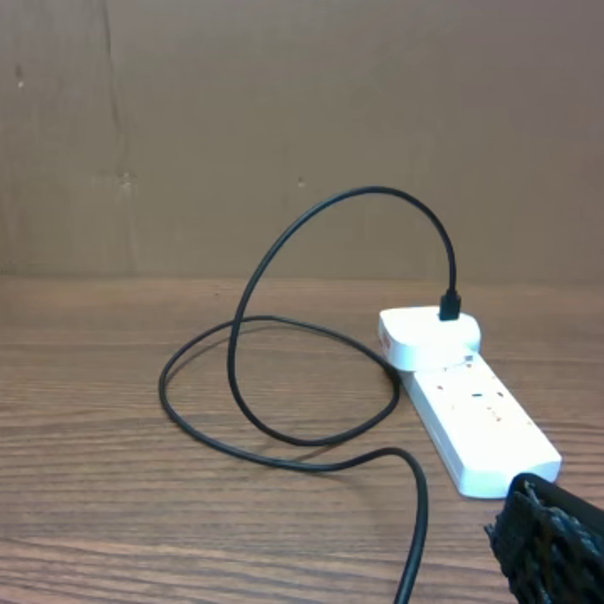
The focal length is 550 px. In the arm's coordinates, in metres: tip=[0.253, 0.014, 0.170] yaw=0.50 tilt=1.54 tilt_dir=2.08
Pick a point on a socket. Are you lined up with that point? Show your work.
Socket: pixel (472, 403)
Going straight down, the gripper lands: below the picture
Error right in the picture ≈ 0.152 m
Error up in the picture ≈ 0.233 m
Picture right, in the arm's axes = (cos(yaw), sin(yaw)) = (cos(0.50), sin(0.50)) = (0.878, 0.479)
Picture up, in the arm's axes = (-sin(yaw), cos(yaw)) = (-0.479, 0.878)
Move = error right × picture right + error up × picture up = 0.152 × (0.878, 0.479) + 0.233 × (-0.479, 0.878) = (0.022, 0.277) m
New position = tip + move = (0.253, 0.014) + (0.022, 0.277) = (0.275, 0.291) m
Distance to move = √(0.022² + 0.277²) = 0.278 m
Lined up (within 0.02 m)? 0.278 ≥ 0.02, so no
